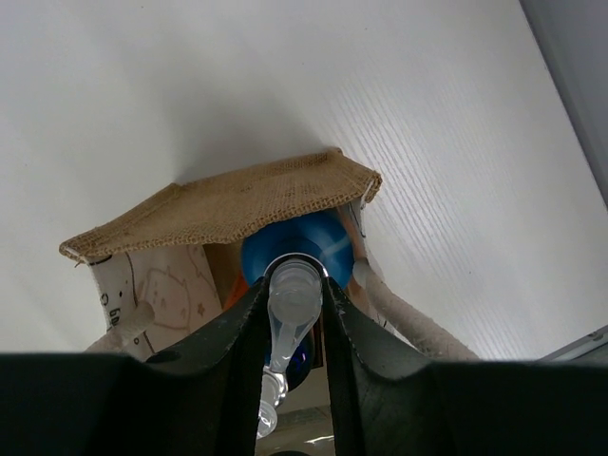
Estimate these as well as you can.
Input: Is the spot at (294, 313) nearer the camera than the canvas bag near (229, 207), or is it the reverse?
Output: the spot at (294, 313)
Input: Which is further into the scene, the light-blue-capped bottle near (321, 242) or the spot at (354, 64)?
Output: the spot at (354, 64)
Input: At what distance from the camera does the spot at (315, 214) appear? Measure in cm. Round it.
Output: about 17 centimeters
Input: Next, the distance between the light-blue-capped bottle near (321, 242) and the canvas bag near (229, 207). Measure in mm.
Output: about 55 millimeters
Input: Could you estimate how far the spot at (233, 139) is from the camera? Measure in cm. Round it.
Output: about 29 centimeters
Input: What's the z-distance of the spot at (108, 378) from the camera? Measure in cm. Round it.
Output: about 3 centimeters
